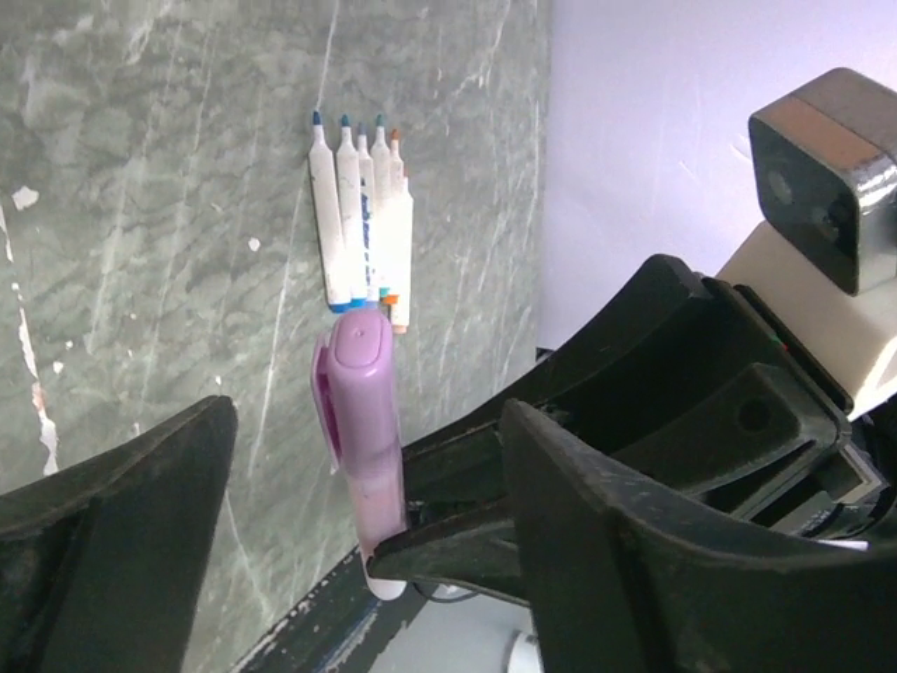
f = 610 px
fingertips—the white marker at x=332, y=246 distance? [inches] 8.2 inches
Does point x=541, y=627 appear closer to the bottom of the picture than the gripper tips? yes
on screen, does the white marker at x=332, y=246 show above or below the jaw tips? above
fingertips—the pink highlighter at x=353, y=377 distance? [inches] 0.9 inches
